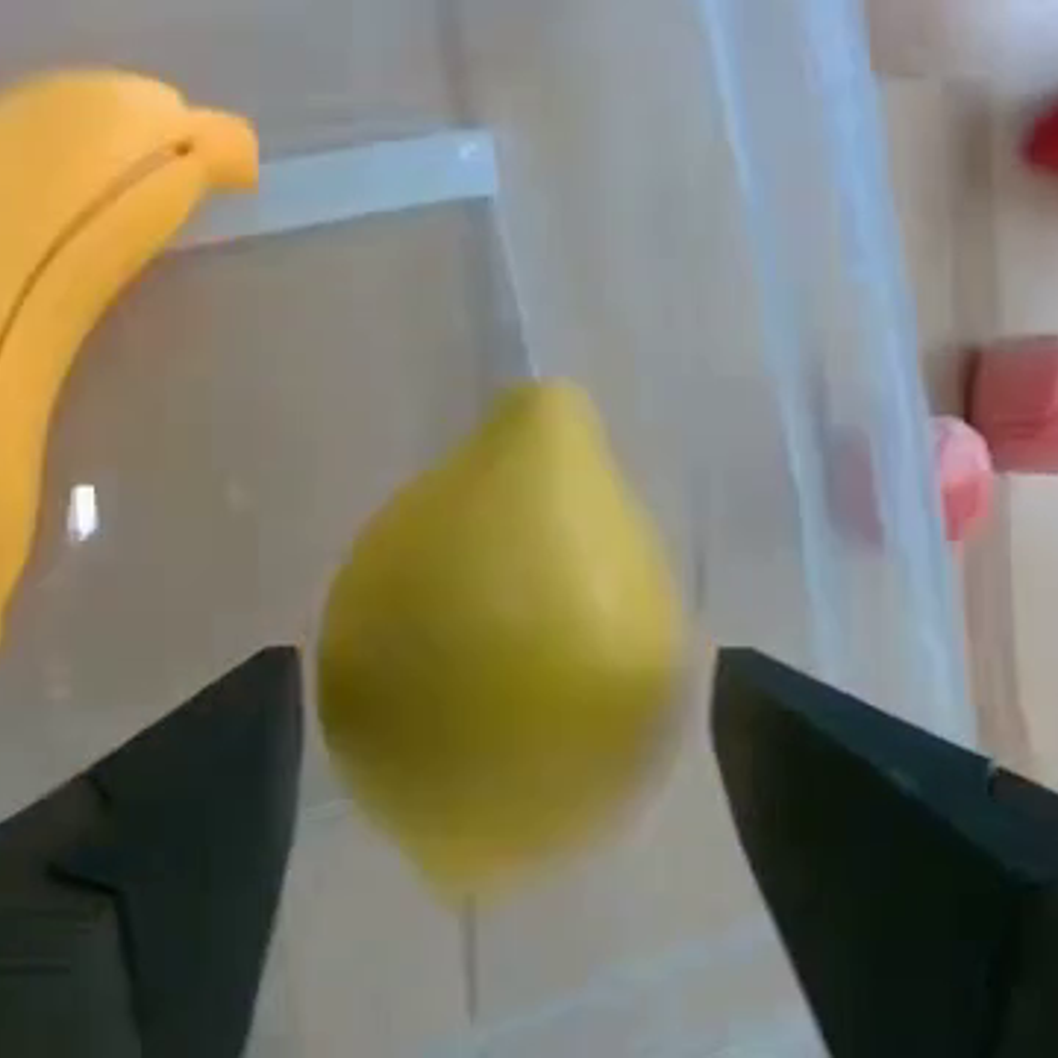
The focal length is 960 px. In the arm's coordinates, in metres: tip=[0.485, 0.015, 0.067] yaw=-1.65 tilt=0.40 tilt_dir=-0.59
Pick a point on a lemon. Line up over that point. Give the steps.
Lemon: at (501, 662)
Spot straight below the gripper: (536, 694)
Offset right in the picture ≈ -0.005 m
Offset up in the picture ≈ 0.004 m
Picture right, in the arm's axes = (cos(yaw), sin(yaw)) = (cos(-1.65), sin(-1.65)) = (-0.079, -0.997)
Picture up, in the arm's axes = (-sin(yaw), cos(yaw)) = (0.997, -0.079)
Move = offset right × picture right + offset up × picture up = -0.005 × (-0.079, -0.997) + 0.004 × (0.997, -0.079) = (0.004, 0.005) m
Target = tip + move = (0.485, 0.015) + (0.004, 0.005) = (0.489, 0.020) m
Length of the move = √(0.004² + 0.005²) = 0.006 m
Lined up before the move (within 0.02 m)? 0.006 < 0.02, so yes
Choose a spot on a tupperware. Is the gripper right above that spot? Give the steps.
Tupperware: at (797, 383)
Spot straight below the gripper: (536, 694)
Offset right in the picture ≈ 0.078 m
Offset up in the picture ≈ 0.048 m
Picture right, in the arm's axes = (cos(yaw), sin(yaw)) = (cos(-1.65), sin(-1.65)) = (-0.079, -0.997)
Picture up, in the arm's axes = (-sin(yaw), cos(yaw)) = (0.997, -0.079)
Move = offset right × picture right + offset up × picture up = 0.078 × (-0.079, -0.997) + 0.048 × (0.997, -0.079) = (0.042, -0.082) m
Target = tip + move = (0.485, 0.015) + (0.042, -0.082) = (0.527, -0.067) m
Length of the move = √(0.042² + (-0.082)²) = 0.092 m
Lined up (within 0.02 m)? 0.092 ≥ 0.02, so no
